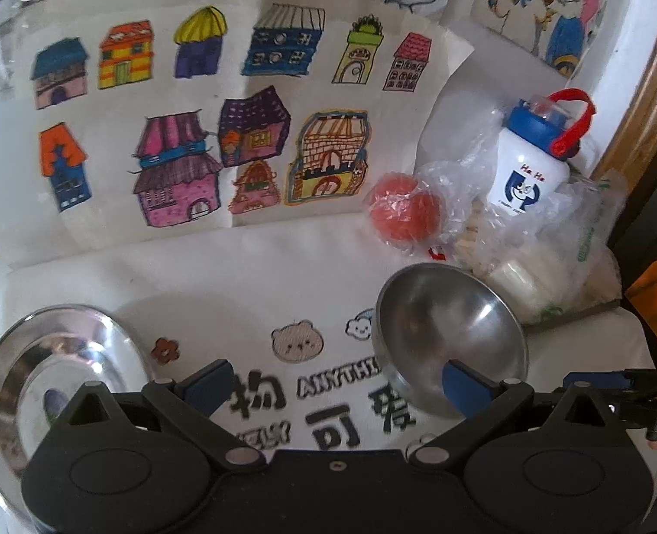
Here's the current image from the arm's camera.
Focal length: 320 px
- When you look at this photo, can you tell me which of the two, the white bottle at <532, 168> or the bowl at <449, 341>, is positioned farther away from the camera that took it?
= white bottle
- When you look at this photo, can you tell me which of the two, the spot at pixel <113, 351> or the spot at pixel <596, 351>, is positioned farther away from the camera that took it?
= spot at pixel <596, 351>
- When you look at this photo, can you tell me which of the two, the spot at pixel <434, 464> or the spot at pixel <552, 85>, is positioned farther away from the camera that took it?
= spot at pixel <552, 85>
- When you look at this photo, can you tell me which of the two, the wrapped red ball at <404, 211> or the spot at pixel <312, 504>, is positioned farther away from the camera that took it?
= wrapped red ball at <404, 211>
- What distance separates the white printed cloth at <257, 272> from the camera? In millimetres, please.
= 274
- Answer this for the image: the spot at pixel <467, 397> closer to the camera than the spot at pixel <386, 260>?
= Yes
